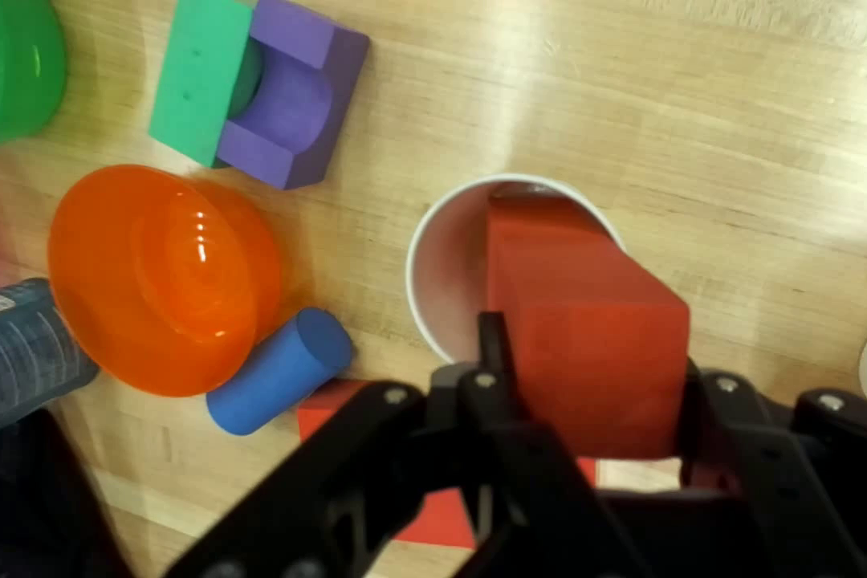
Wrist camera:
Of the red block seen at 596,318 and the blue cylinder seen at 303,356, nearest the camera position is the red block.
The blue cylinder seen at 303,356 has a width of 0.036 meters.
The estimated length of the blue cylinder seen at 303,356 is 0.083 meters.
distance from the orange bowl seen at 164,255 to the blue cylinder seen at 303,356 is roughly 0.114 meters
